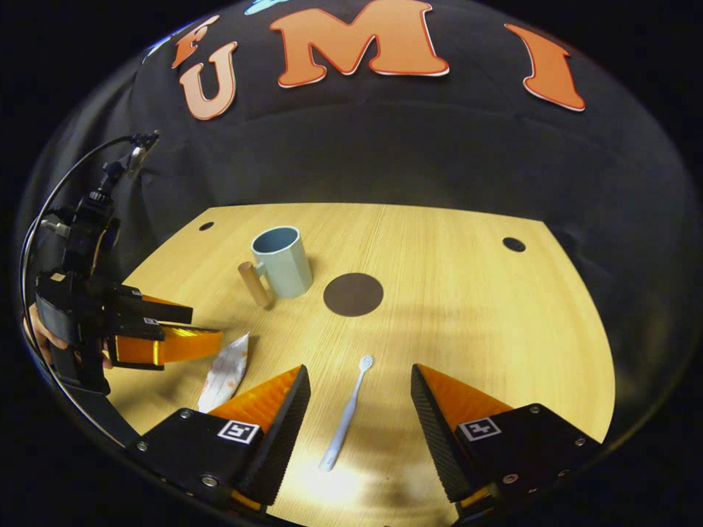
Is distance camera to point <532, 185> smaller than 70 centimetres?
yes
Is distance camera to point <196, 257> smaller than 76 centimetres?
yes
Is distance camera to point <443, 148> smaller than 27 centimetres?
no
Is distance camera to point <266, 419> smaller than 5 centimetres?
no
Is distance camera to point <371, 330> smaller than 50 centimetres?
yes
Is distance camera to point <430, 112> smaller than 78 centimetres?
yes
